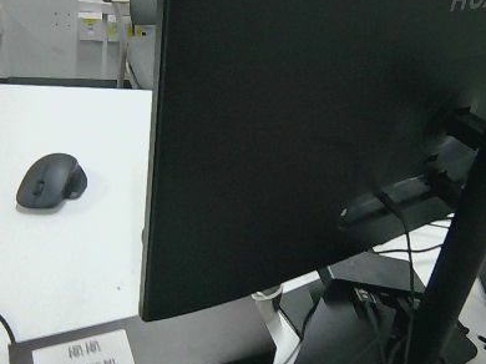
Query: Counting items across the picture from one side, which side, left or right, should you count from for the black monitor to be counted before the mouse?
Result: right
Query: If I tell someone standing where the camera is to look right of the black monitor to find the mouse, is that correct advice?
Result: no
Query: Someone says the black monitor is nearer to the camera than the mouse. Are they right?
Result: yes
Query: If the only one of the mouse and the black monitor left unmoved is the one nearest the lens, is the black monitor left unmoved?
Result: yes
